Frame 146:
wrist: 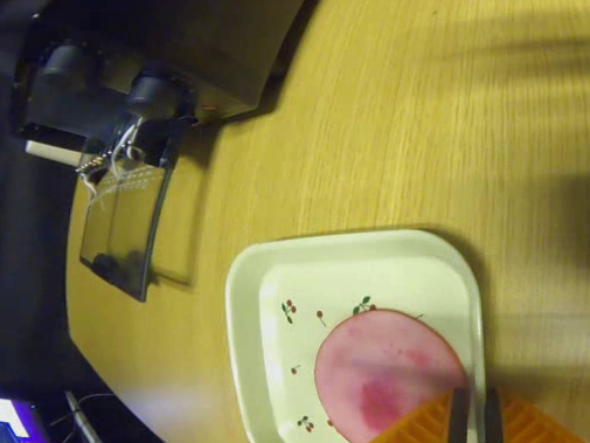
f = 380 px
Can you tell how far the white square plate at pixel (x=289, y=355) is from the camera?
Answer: 20.8 cm
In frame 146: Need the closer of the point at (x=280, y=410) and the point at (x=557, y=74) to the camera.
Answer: the point at (x=557, y=74)
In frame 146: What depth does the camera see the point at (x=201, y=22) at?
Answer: 20.0 cm
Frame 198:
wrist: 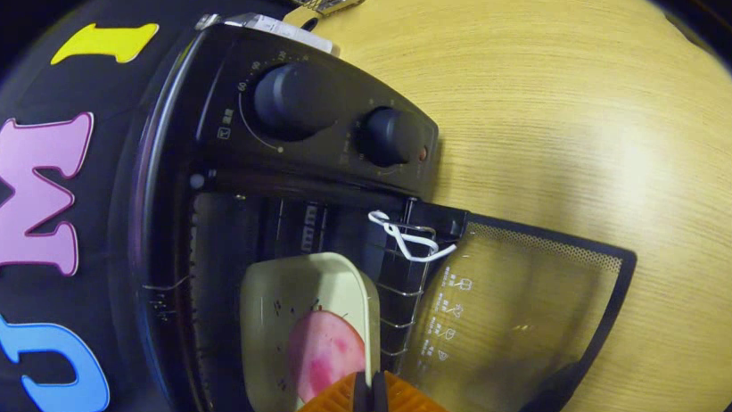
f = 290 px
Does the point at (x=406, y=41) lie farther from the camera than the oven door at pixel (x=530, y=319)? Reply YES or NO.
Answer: YES
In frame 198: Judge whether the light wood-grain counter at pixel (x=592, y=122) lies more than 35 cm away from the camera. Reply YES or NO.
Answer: NO
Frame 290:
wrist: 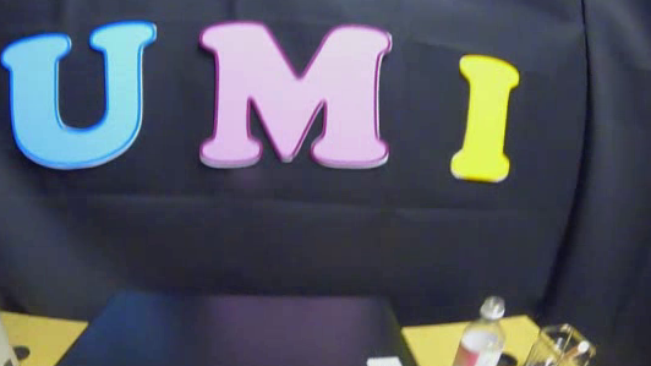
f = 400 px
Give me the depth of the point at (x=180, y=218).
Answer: 79.6 cm
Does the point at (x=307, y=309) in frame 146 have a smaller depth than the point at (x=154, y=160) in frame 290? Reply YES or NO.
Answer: YES
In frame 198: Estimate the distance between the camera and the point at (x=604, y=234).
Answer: 14.4 cm
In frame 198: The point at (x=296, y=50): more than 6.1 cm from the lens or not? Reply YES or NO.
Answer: YES
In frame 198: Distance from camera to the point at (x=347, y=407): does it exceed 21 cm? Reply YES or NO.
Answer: NO
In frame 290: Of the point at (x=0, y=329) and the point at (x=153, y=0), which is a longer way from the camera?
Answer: the point at (x=153, y=0)
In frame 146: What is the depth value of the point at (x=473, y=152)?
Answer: 15.0 cm
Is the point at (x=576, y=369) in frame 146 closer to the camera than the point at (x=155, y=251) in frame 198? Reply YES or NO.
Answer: NO
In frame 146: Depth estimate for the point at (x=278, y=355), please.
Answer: 21.4 cm
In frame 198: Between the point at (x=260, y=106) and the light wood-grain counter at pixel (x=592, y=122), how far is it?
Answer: 20.4 cm
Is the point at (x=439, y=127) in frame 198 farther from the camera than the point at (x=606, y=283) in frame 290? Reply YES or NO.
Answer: NO
